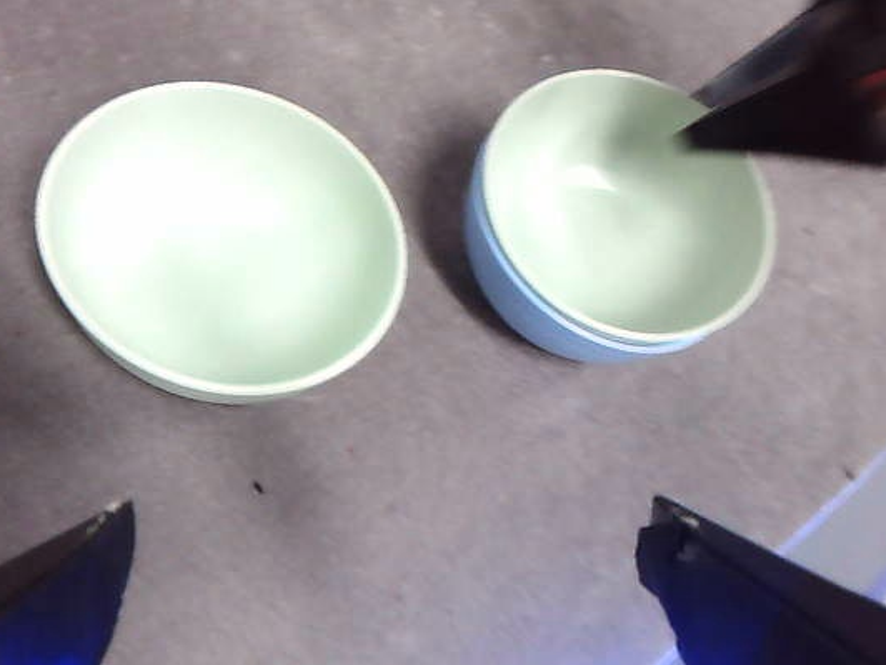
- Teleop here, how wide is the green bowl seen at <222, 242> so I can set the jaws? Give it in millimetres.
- 137 mm
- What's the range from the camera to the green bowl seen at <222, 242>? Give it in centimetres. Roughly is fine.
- 34 cm
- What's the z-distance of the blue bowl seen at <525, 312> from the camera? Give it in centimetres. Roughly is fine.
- 34 cm
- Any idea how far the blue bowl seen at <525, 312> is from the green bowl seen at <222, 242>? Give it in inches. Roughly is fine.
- 6 in
